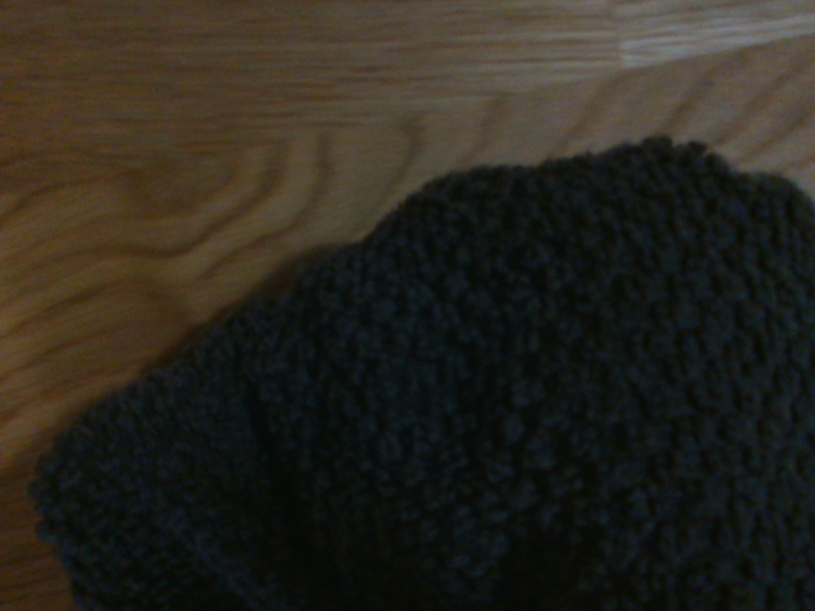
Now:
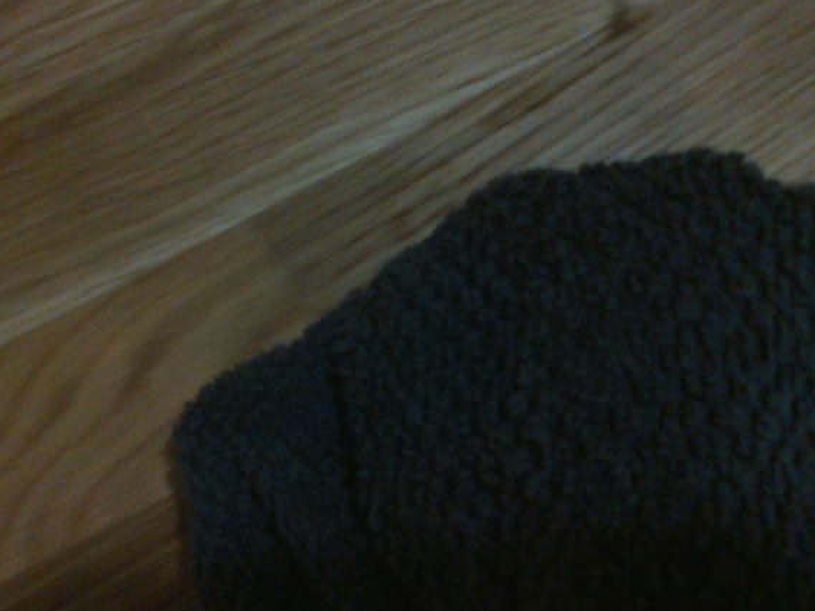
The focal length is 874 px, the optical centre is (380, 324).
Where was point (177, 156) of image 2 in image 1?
out of view
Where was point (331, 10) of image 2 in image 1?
out of view
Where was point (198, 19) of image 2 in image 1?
out of view
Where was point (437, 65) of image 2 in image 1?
out of view
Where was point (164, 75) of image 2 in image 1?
out of view
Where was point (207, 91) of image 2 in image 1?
out of view
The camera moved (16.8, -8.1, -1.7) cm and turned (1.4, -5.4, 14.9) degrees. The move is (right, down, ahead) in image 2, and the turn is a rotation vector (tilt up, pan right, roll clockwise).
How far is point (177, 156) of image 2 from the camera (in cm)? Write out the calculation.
Match in image 1: out of view, so can't triangulate
Depth by eye ≈ 21.6 cm
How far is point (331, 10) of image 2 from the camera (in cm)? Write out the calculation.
Match in image 1: out of view, so can't triangulate
Depth by eye ≈ 22.0 cm
